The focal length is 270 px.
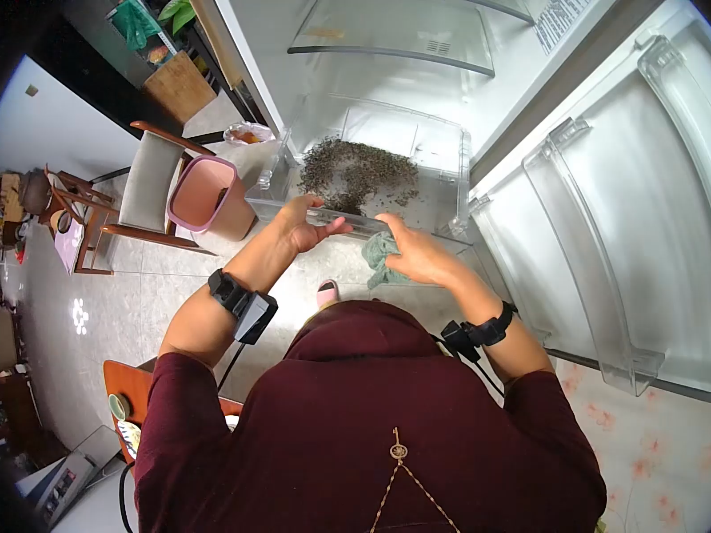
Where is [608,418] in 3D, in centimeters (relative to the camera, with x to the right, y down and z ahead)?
(121.6, 73.8, 71.9)

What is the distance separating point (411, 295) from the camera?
4.602ft

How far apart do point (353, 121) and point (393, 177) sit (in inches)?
8.50

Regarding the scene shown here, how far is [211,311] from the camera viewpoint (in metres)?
0.308

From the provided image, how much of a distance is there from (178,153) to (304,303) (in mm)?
958

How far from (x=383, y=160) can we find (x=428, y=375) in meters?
0.504

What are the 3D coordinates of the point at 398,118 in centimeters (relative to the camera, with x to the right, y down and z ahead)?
(10.3, -38.5, 62.4)

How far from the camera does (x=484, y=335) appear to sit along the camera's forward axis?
0.334 m

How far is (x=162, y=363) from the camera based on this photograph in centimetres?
25.8

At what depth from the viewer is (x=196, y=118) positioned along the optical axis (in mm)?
1641

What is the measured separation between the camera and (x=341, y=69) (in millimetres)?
687

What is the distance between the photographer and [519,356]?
1.049ft

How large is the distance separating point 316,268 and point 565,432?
1.316m

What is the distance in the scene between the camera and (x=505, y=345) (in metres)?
0.327

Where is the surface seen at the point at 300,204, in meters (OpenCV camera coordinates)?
(-0.082, -0.092, 0.394)

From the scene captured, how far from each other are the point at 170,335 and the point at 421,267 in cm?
34.8

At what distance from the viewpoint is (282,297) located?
137.9cm
